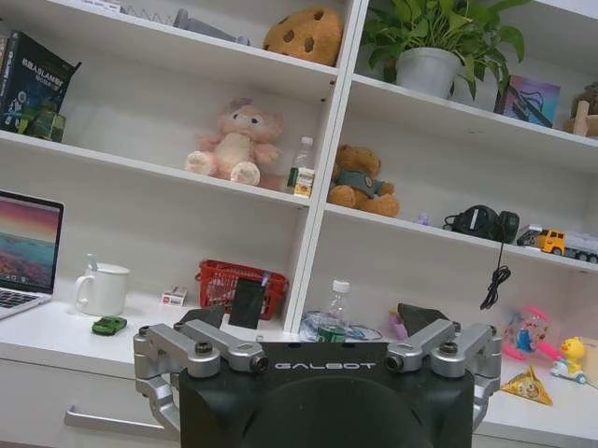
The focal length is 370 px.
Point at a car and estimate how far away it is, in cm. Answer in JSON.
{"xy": [109, 326], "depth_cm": 66.4}
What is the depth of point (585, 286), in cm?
123.4
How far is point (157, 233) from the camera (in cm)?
113.1
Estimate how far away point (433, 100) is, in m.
0.98
